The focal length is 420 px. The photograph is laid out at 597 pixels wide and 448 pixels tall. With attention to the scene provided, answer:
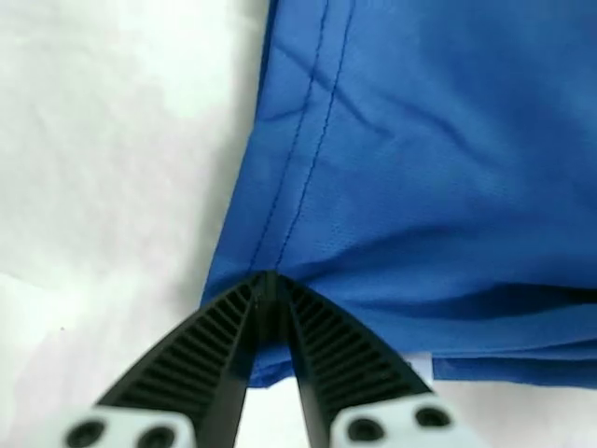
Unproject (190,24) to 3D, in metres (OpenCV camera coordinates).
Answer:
(-0.033, -0.061, 0.128)

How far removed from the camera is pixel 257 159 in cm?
13.0

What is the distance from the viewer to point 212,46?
13.0 centimetres

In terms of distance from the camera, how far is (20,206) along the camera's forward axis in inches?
5.29

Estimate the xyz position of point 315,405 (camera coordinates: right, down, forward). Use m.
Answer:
(0.003, 0.035, 0.083)

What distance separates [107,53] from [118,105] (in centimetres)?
1.5

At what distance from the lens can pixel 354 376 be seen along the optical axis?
0.285 ft

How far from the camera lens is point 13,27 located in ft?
0.415

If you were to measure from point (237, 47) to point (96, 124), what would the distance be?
0.164ft

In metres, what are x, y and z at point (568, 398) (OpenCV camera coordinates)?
(0.098, 0.063, 0.152)

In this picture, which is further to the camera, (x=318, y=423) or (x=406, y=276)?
(x=406, y=276)

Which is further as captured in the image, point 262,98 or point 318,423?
point 262,98

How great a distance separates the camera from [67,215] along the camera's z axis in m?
0.135

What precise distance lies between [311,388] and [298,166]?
68mm

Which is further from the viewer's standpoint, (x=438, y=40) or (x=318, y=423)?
(x=438, y=40)

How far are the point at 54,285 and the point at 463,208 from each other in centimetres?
13.5

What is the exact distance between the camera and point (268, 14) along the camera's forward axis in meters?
0.128

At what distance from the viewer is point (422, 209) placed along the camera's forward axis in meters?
0.136

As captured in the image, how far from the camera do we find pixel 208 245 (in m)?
0.139

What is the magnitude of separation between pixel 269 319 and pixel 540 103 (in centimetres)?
10.6

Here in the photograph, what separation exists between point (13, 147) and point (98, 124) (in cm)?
2.8
